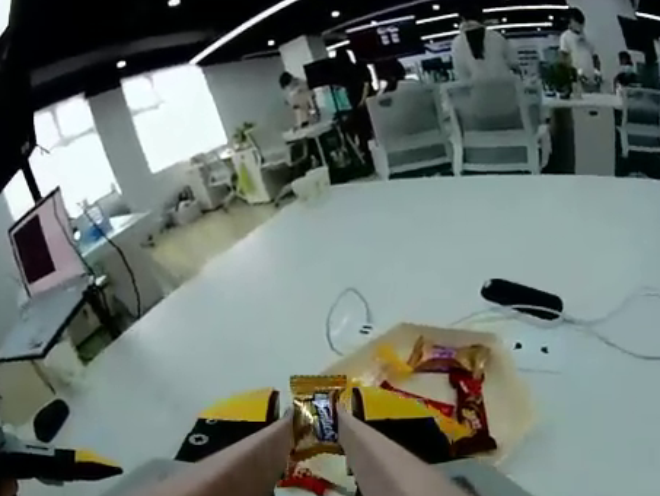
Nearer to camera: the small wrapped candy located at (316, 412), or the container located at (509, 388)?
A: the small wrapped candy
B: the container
A

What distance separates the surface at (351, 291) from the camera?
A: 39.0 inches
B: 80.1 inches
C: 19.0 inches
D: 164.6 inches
C

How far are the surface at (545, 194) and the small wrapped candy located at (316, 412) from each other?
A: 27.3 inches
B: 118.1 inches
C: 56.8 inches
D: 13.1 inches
A

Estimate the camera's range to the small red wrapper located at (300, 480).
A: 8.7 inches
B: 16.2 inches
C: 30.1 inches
A

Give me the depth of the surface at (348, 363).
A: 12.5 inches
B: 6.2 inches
A

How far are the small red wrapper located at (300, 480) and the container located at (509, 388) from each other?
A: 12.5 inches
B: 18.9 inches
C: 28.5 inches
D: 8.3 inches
D

